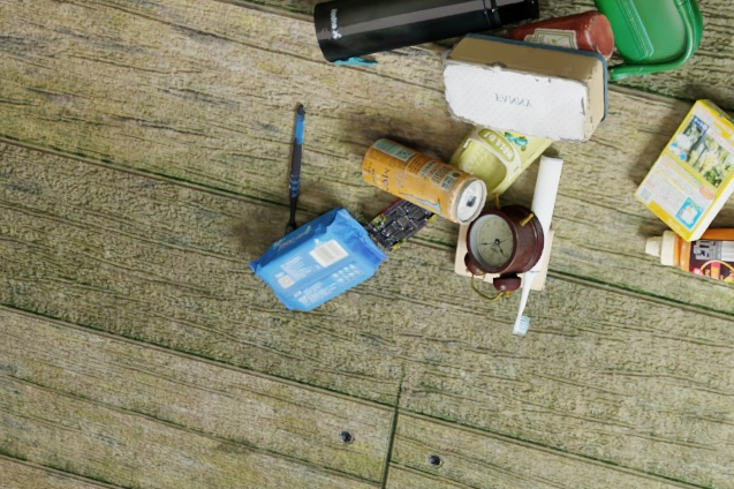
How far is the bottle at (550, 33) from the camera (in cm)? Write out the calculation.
Edges: (504, 32), (611, 57)
Real span ≈ 12.1 cm
Apparent span = sqrt((611 - 504)^2 + (57 - 32)^2) = 110 px
Focal length ≈ 1060 px
Distance = focal length * real span / apparent span = 1060 * 12.1 / 110 = 116.6 cm
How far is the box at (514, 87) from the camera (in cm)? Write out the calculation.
Edges: (442, 74), (608, 101)
Real span ≈ 17.7 cm
Apparent span = sqrt((608 - 442)^2 + (101 - 74)^2) = 168 px
Distance = focal length * real span / apparent span = 1060 * 17.7 / 168 = 111.7 cm
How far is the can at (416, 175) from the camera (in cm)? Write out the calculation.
Edges: (365, 154), (483, 207)
Real span ≈ 15.0 cm
Apparent span = sqrt((483 - 365)^2 + (207 - 154)^2) = 129 px
Distance = focal length * real span / apparent span = 1060 * 15.0 / 129 = 123.3 cm
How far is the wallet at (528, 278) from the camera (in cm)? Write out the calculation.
Edges: (452, 254), (549, 259)
Real span ≈ 11.9 cm
Apparent span = sqrt((549 - 452)^2 + (259 - 254)^2) = 97 px
Distance = focal length * real span / apparent span = 1060 * 11.9 / 97 = 130.0 cm
